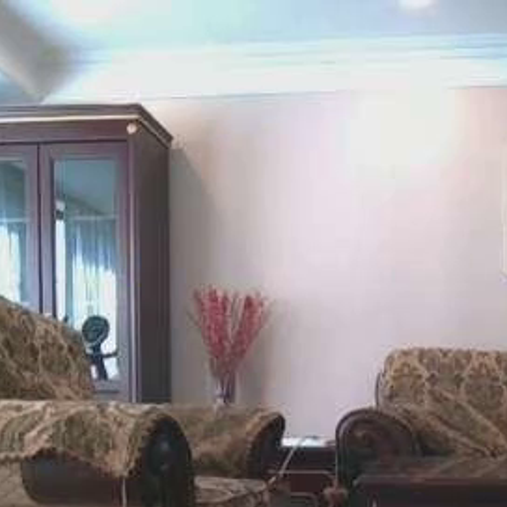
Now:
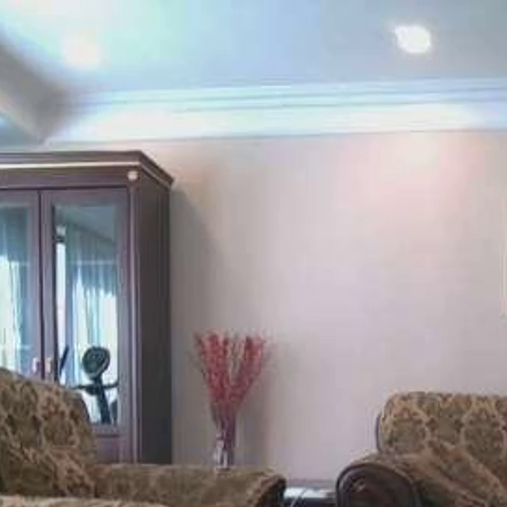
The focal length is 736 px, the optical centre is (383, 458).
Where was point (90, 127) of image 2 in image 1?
[88, 85]
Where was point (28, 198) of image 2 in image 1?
[27, 153]
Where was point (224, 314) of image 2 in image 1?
[224, 273]
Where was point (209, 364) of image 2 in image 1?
[208, 321]
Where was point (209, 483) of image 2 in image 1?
[208, 418]
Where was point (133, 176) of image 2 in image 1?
[132, 129]
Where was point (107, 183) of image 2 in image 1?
[106, 137]
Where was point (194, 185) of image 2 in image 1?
[193, 143]
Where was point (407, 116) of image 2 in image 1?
[407, 73]
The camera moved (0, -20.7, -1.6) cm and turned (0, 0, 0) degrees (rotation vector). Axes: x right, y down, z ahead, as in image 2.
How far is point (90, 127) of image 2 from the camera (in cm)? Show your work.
Match in image 1: (88, 85)
Lens distortion: too large to triangulate
Depth ≈ 378.3 cm
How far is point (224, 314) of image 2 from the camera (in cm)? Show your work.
Match in image 1: (224, 273)
Lens distortion: small
Corrected for the turn = (224, 273) rotated by (0, 0, 0) degrees = (224, 273)
Disparity in y = 273 − 314 = -41 px
Pixels from centre = 273 − 458 = -185 px
Depth = (focal length × move down − pixels from centre × move ahead) ÷ disparity = (736 × (-20.7) − (-185) × (-1.6)) ÷ (-41) = (-15235.2 − 296) ÷ (-41) = -15531.2 ÷ (-41) = 378.8 cm
